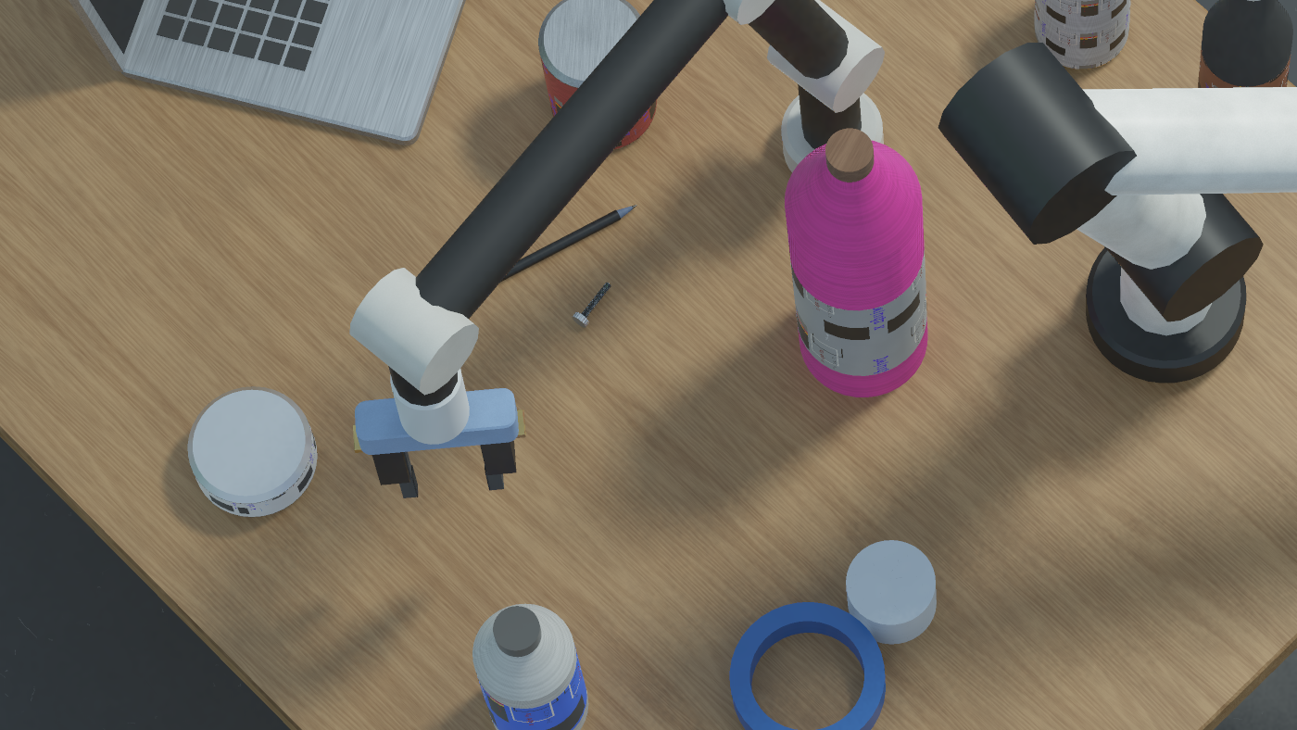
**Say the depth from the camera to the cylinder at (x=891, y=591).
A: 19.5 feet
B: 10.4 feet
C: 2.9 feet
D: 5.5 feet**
B: 10.4 feet

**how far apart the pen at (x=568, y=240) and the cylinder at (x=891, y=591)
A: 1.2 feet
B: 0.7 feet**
A: 1.2 feet

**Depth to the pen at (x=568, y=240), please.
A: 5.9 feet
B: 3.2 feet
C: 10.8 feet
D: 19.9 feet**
C: 10.8 feet

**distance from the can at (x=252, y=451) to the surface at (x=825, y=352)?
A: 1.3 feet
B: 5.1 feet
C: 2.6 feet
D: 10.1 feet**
A: 1.3 feet

